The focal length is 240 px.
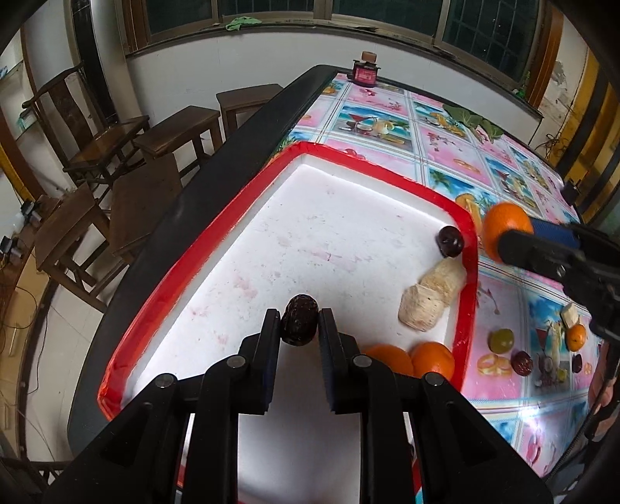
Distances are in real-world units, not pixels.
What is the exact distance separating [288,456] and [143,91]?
209.4cm

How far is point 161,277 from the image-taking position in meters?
0.18

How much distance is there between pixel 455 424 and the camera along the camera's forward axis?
4.6 centimetres

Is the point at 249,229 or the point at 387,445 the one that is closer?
the point at 387,445

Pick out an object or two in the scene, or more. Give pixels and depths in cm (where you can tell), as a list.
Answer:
- pale chunk (570, 313)
- dark wrinkled date (298, 319): 11.7 cm
- dark plum (450, 241): 18.6 cm
- green grape (501, 339)
- small jar (366, 72): 41.3 cm
- patterned tablecloth (446, 140): 33.7 cm

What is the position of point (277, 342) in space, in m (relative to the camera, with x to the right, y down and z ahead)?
(-0.009, 0.038, 0.099)

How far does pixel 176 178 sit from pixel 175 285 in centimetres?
64.2

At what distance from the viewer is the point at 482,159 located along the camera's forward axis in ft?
1.05

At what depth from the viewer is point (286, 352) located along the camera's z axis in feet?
0.49

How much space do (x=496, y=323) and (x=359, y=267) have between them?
157 mm

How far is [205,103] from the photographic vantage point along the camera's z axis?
1299mm

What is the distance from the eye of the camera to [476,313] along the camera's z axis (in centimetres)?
17.2

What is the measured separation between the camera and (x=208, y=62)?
3.394 ft

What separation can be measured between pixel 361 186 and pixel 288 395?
8.19 inches

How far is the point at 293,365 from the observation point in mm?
145

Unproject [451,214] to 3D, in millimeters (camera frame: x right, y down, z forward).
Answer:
(161, -41, 210)

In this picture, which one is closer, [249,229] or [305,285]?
[305,285]

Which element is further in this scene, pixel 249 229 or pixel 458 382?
pixel 249 229
